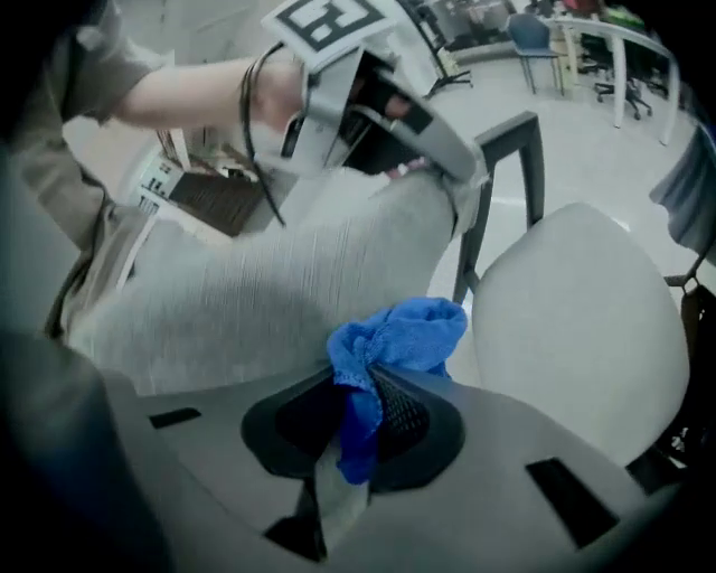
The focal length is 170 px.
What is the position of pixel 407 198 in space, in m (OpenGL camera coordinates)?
(0.037, 0.064, -0.120)

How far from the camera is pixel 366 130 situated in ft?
0.40

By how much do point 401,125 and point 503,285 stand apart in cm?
25.1

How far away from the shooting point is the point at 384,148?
0.14m

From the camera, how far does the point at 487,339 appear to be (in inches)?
8.17

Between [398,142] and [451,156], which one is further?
[398,142]

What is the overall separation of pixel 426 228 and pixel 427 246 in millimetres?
15

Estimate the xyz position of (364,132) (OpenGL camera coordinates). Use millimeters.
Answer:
(4, 133, -123)

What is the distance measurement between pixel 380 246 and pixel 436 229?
0.205 ft

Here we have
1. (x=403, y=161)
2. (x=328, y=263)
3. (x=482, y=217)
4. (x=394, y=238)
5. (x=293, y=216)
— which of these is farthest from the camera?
(x=293, y=216)

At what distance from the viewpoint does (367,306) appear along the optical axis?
11.2 cm

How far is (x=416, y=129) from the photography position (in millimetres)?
90

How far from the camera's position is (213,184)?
2559mm

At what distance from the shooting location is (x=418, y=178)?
0.12m

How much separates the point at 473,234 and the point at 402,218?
16.3 centimetres

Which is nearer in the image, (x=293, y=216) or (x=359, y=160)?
(x=359, y=160)

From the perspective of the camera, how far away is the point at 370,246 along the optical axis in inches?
4.31
